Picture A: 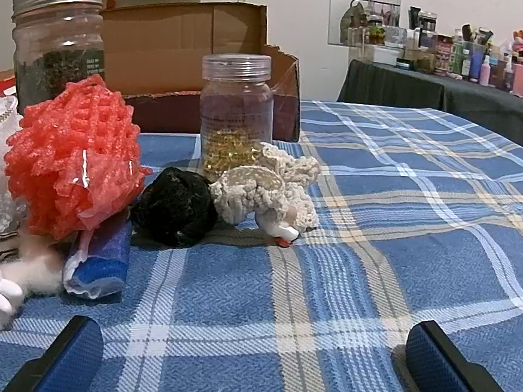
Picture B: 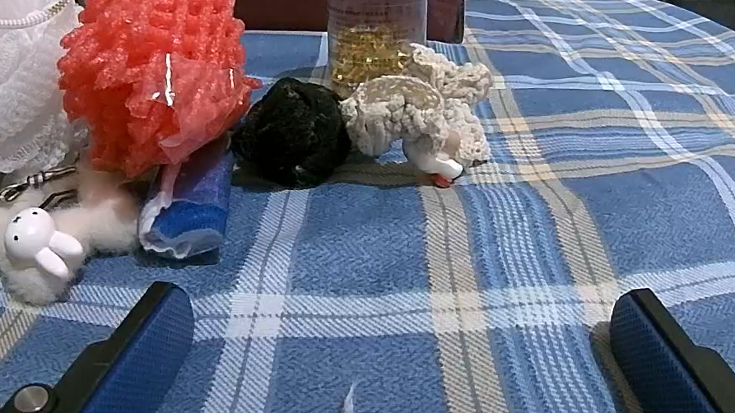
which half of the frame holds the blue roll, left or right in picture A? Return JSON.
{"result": "left"}
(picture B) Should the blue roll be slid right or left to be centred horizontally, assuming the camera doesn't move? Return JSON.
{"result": "right"}
